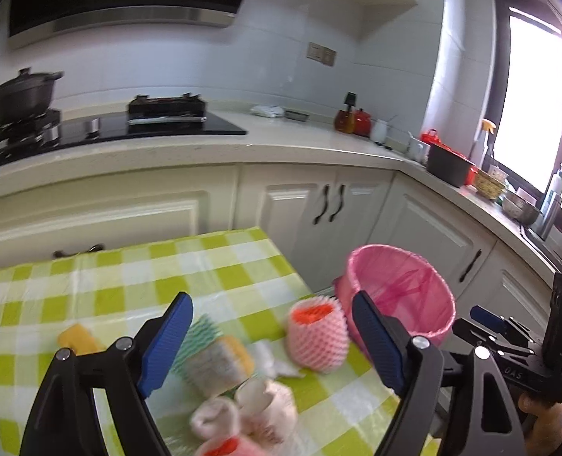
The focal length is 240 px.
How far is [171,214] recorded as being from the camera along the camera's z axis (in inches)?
18.03

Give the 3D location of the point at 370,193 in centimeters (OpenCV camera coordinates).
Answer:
(31.6, -12.3, 79.6)

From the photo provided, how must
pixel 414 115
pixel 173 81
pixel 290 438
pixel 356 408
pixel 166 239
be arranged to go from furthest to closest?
pixel 414 115, pixel 173 81, pixel 166 239, pixel 356 408, pixel 290 438

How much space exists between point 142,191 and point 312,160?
0.37m

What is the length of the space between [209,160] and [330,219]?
45.6cm

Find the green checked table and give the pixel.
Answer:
[119, 280]

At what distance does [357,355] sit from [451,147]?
4.069 ft

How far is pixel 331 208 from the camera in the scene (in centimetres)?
72.2

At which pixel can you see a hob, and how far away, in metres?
[166, 111], 0.509 metres

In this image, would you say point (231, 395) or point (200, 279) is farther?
point (200, 279)

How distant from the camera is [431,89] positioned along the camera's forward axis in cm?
75.5

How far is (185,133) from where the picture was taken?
426 mm

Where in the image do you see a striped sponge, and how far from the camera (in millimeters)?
[216, 361], 197 millimeters

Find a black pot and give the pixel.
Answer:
[22, 95]

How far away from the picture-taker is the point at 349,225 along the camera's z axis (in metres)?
0.83

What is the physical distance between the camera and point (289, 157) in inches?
19.71

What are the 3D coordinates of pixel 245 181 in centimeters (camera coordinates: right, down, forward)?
(-7.8, -10.3, 51.2)

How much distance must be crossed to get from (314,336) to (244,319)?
4.92 inches

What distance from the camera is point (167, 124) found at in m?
0.47

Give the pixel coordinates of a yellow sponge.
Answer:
(77,340)

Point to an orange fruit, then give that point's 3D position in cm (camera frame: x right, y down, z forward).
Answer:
(316, 338), at (4.5, 13.5, 26.8)

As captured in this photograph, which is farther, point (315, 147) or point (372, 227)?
point (372, 227)

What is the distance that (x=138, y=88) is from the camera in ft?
2.22
